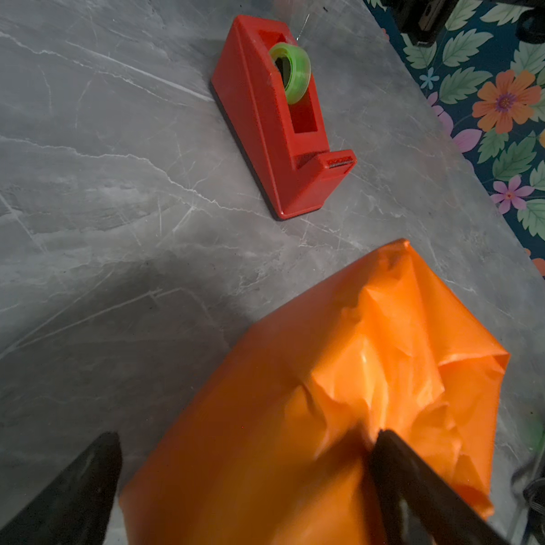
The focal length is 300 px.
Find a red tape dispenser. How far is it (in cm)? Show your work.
Pixel: (262, 78)
Edges: (234, 133), (316, 93)
Apparent size = √((316 − 234)² + (133 − 93)²) = 91 px
Physical size ≈ 7.7 cm
Distance from the camera = focal length × physical size ÷ apparent size = 300 × 7.7 ÷ 91 = 25.4 cm
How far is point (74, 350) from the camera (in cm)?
17.5
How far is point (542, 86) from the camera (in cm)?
49.6
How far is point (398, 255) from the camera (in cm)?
11.6
